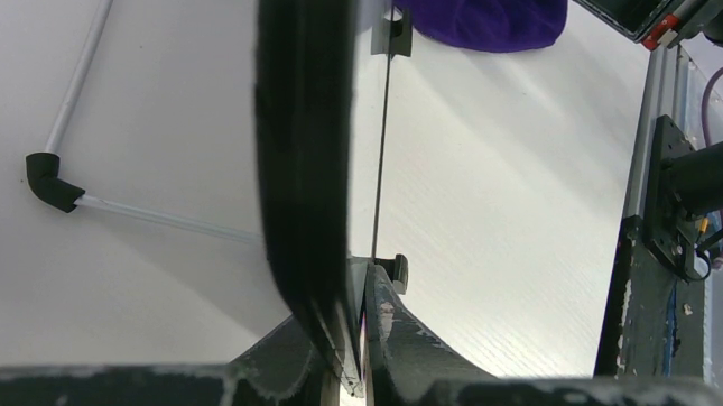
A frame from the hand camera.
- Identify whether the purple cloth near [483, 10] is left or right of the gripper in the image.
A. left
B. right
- B. right
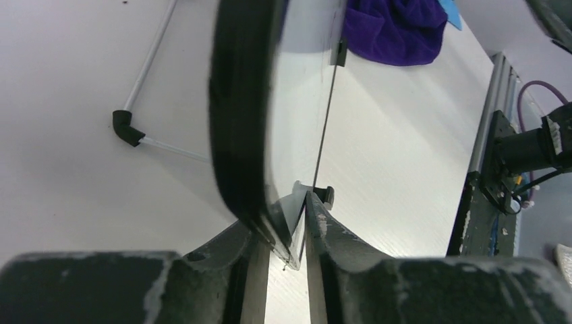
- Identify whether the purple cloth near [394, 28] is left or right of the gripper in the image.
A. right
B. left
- A. right
